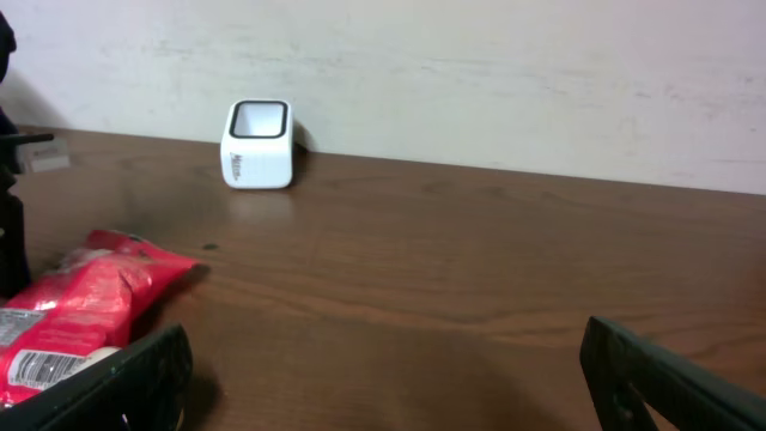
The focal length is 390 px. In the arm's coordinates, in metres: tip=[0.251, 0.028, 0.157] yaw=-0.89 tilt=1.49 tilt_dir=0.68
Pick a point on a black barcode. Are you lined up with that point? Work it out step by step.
Black barcode: at (41, 369)
Spot straight below the gripper: below the picture
Gap right in the picture ≈ -0.202 m
Gap up in the picture ≈ 0.091 m
Picture right, in the arm's axes = (cos(yaw), sin(yaw)) = (cos(-0.89), sin(-0.89)) = (0.629, -0.777)
Picture up, in the arm's axes = (-sin(yaw), cos(yaw)) = (0.777, 0.629)
Move = gap right · picture right + gap up · picture up = -0.202 · (0.629, -0.777) + 0.091 · (0.777, 0.629) = (-0.056, 0.214) m
Goal = tip + move = (0.251, 0.028) + (-0.056, 0.214) = (0.195, 0.242) m
Length of the move = √((-0.056)² + 0.214²) = 0.221 m
Lined up (within 0.02 m)? 0.221 ≥ 0.02, so no
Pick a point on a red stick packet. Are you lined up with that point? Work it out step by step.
Red stick packet: at (67, 317)
Spot straight below the gripper: below the picture
Gap right in the picture ≈ -0.210 m
Gap up in the picture ≈ 0.127 m
Picture right, in the arm's axes = (cos(yaw), sin(yaw)) = (cos(-0.89), sin(-0.89)) = (0.629, -0.777)
Picture up, in the arm's axes = (-sin(yaw), cos(yaw)) = (0.777, 0.629)
Move = gap right · picture right + gap up · picture up = -0.210 · (0.629, -0.777) + 0.127 · (0.777, 0.629) = (-0.033, 0.243) m
Goal = tip + move = (0.251, 0.028) + (-0.033, 0.243) = (0.218, 0.271) m
Length of the move = √((-0.033)² + 0.243²) = 0.245 m
Lined up (within 0.02 m)? 0.245 ≥ 0.02, so no
